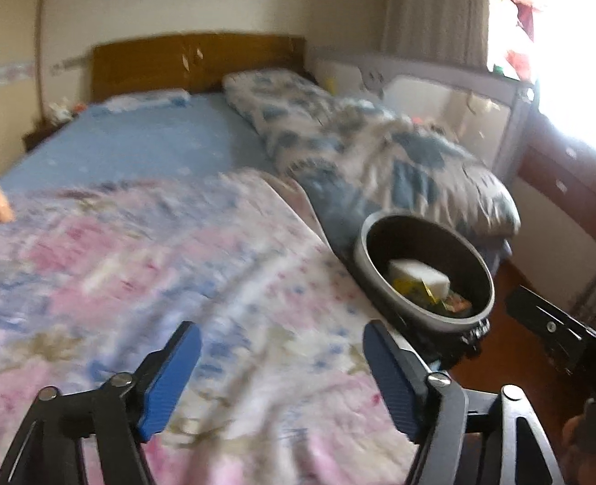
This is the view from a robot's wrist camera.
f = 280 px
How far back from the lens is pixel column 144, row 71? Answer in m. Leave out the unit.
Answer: 1.663
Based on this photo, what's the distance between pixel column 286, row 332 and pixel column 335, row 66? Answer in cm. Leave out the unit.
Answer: 198.5
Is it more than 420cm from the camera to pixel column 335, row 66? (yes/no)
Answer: no
